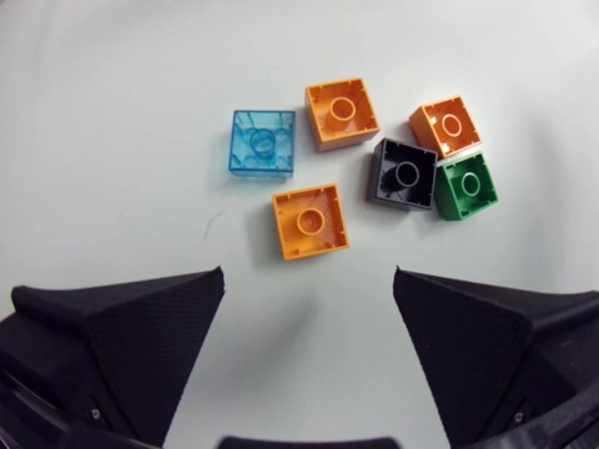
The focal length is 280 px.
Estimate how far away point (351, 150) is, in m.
0.159
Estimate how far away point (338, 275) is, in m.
0.153
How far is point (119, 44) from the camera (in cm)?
15.7
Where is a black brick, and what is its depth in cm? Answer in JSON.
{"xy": [404, 173], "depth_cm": 14.5}
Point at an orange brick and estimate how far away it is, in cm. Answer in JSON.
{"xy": [310, 221], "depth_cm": 13.8}
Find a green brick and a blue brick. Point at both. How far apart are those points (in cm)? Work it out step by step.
Green brick: pixel (467, 187), depth ≈ 14.7 cm
Blue brick: pixel (262, 142), depth ≈ 13.7 cm
Difference in the image plane ≈ 11.7 cm
Depth difference = 14.7 - 13.7 = 1.0 cm
Total distance = sqrt(difference in the image plane^2 + depth difference^2) = sqrt(11.7^2 + 1.0^2) = 11.7 cm
